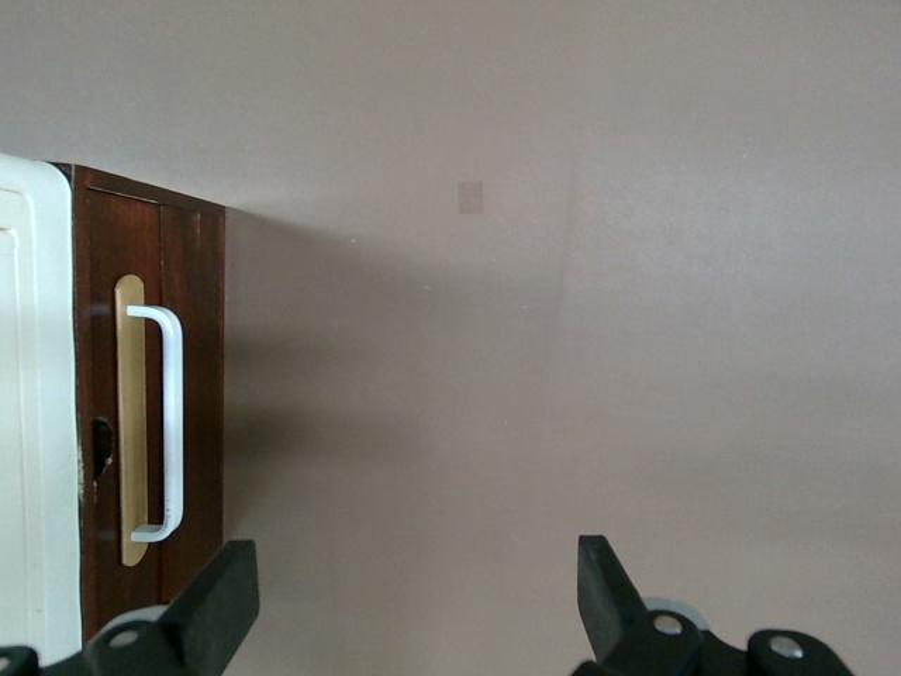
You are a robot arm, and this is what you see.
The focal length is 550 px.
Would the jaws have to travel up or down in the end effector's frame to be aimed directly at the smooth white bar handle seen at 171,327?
For pointing at the smooth white bar handle seen at 171,327, the required vertical shift in gripper coordinates is up.

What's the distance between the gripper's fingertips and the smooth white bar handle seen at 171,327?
Straight-line range from the fingertips to the smooth white bar handle seen at 171,327: 285 mm.

